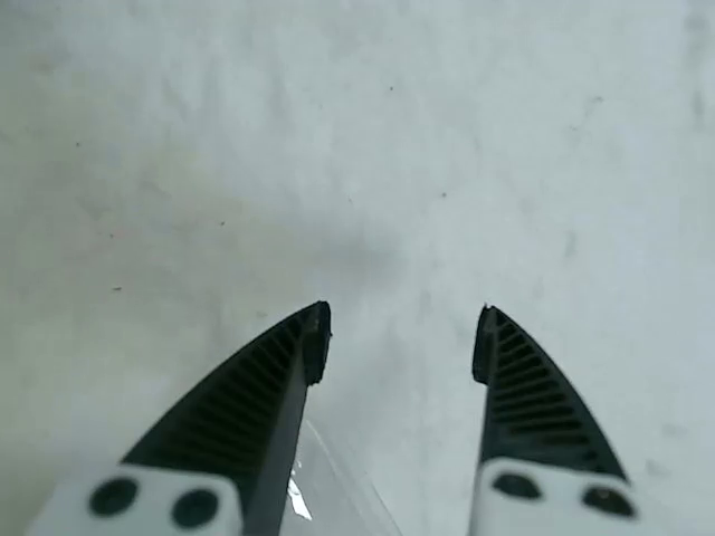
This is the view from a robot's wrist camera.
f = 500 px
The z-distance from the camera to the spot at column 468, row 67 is 182 mm.
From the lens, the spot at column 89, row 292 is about 172 mm away.
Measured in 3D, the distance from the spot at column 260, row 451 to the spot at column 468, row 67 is 150 mm.
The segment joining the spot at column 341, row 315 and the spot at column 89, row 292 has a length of 87 mm.
